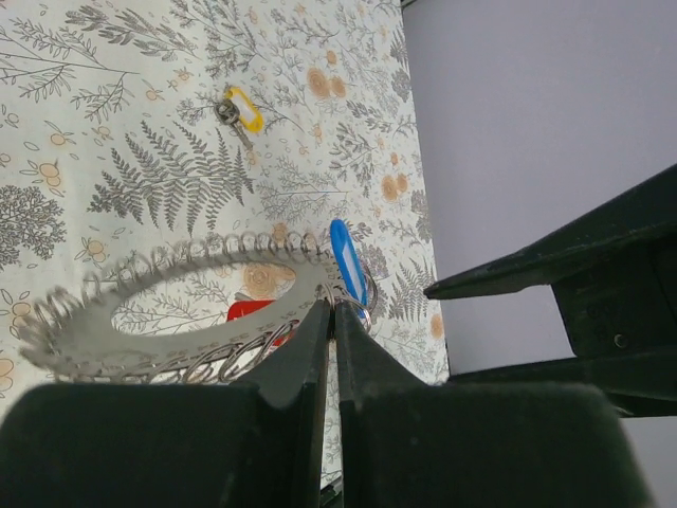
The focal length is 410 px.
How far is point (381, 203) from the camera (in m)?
0.593
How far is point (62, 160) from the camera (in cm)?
28.9
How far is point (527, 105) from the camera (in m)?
0.658
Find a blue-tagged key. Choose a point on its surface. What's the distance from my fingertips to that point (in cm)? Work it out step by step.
Where the fingertips would meet: pixel (330, 311), depth ~ 14.9 cm
Blue-tagged key: pixel (342, 243), depth ~ 18.4 cm
Forward = object depth - fingertip depth = 18.4 - 14.9 = 3.5 cm
Right of the fingertips ~ 0.4 cm
Down from the fingertips ~ -2.6 cm
Distance = sqrt(forward**2 + right**2 + down**2) = sqrt(3.5**2 + 0.4**2 + (-2.6)**2) = 4.4 cm
